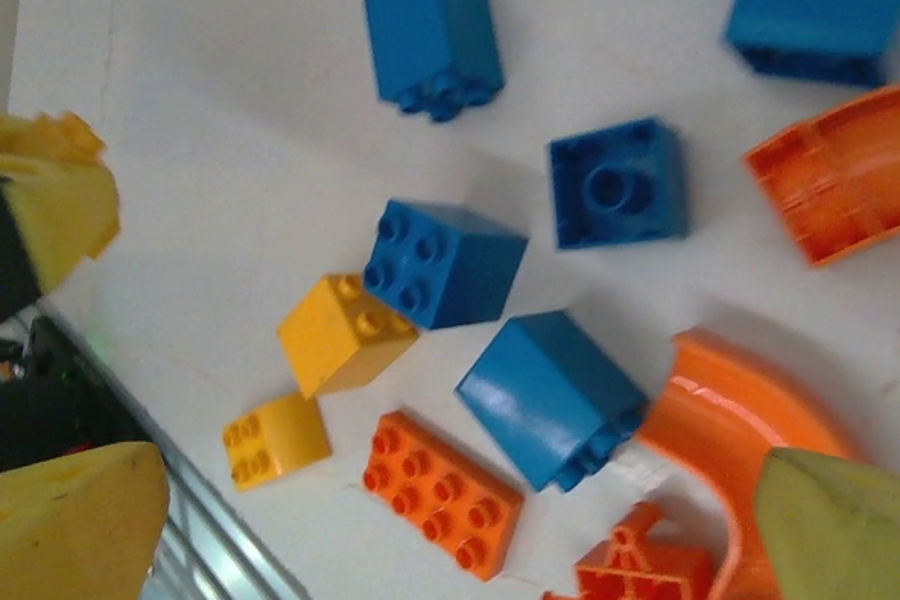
Input: What's the z-distance of the blue bricks at x=441, y=262 from the camera?
Output: ~6.9 inches
